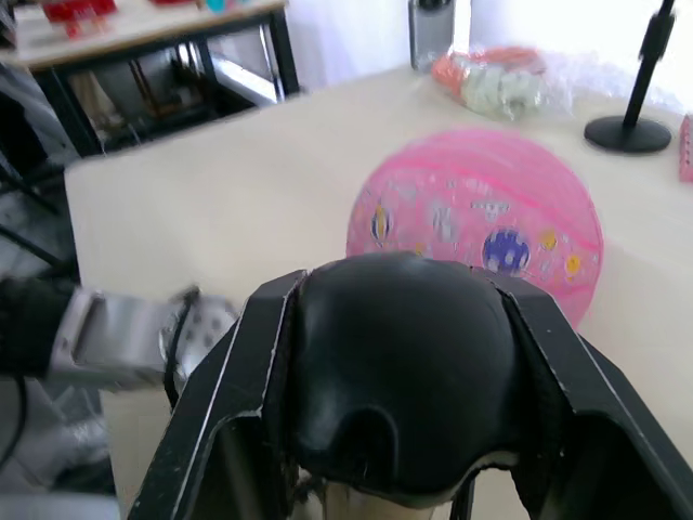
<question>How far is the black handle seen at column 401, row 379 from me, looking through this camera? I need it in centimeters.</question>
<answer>~5.9 centimeters</answer>
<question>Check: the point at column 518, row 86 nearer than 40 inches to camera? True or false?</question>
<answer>true</answer>
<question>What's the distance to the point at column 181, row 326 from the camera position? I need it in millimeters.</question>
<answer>~265 millimeters</answer>
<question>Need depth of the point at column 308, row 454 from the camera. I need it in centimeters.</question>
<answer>~6.0 centimeters</answer>
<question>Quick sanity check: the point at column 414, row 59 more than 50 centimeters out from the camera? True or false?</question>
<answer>true</answer>
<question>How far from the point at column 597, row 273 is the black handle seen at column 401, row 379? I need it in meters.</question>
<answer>~0.250 meters</answer>
